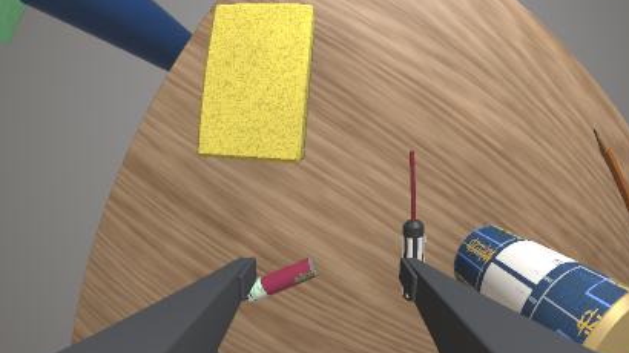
**Question:** Aligning with the battery. Lateral correction? Vertical correction? No need to be exact.
**Answer:** Roughly 3 cm left and 3 cm down.

**Question:** What two moves in the plane normal to the approach direction would put the TCP in line with the pencil @ <620, 183>? No need to be exact.
**Answer:** 27 cm right and 3 cm up in the gripper's own frame.

**Question:** How far do I need to slide sideways to line up with the sponge? No need to be exact.
**Answer:** It's 4 cm left.

**Question:** Which way must you shift to be aligned with the can @ <554, 290>: left or right?
**Answer:** Going by the photo, right.

**Question:** Work out how the tool tip must move in its own frame to touch the screwdriver. No need to be exact.
**Answer:** 5 cm right, 0 cm up and 6 cm forward from the fingertips.

**Question:** Distance of the pencil @ <620, 183> from the lens? No need to be exact.
**Answer:** 19 cm or so.

**Question:** With 7 cm more along my pointing direction, would I still be short of the sponge? Return a boolean.
**Answer:** false

**Question:** What lateral offset separates the point at <210, 59> from the gripper's fingertips? No need to be exact.
**Answer:** Roughly 6 cm left.

